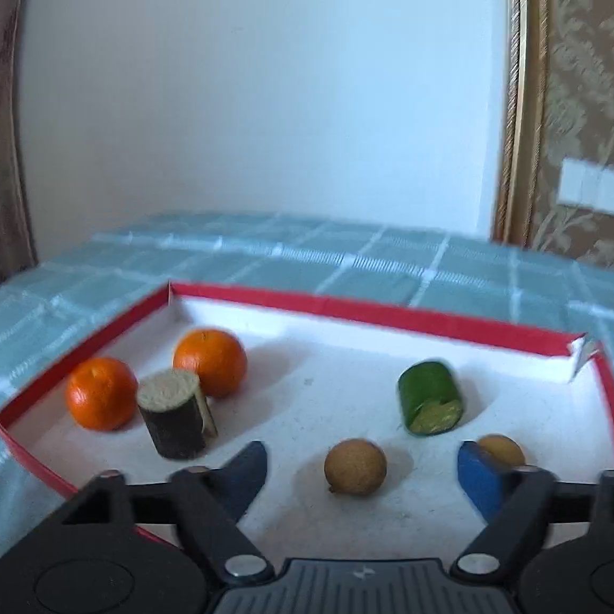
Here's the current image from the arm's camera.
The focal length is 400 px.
After turning this image a quarter turn counterclockwise, is the dark cut cylinder @ (174, 420) above or below the small brown round fruit @ (354, 467)? Below.
If you trim the photo inward from its left edge, which gets cut off first, the dark cut cylinder @ (174, 420) or the small brown round fruit @ (354, 467)? The dark cut cylinder.
